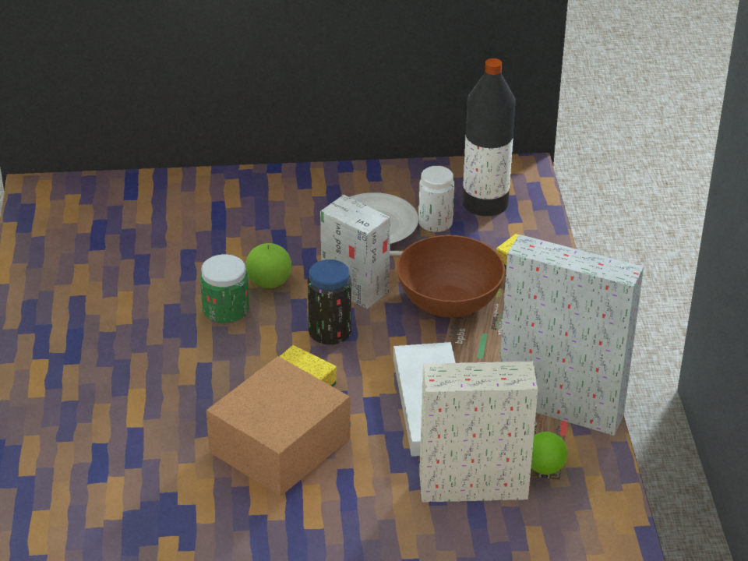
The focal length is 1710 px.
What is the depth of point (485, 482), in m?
2.625
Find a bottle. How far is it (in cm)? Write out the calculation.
Pixel: (488, 143)
Endpoints: (466, 135), (512, 138)
Apparent size = √((512 − 466)² + (138 − 135)²) = 46 px
Physical size ≈ 8.4 cm
Distance = focal length × physical size ÷ apparent size = 1710 × 8.4 ÷ 46 = 312.3 cm
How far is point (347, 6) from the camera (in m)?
3.159
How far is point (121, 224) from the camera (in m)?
3.206
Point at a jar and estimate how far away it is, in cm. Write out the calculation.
Pixel: (224, 288)
Endpoints: (222, 254), (226, 322)
Apparent size = √((226 − 222)² + (322 − 254)²) = 68 px
Physical size ≈ 11.8 cm
Distance = focal length × physical size ÷ apparent size = 1710 × 11.8 ÷ 68 = 296.7 cm
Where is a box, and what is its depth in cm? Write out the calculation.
Pixel: (358, 246)
Endpoints: (355, 200), (355, 303)
Apparent size = 303 − 200 = 103 px
Physical size ≈ 18.5 cm
Distance = focal length × physical size ÷ apparent size = 1710 × 18.5 ÷ 103 = 307.1 cm
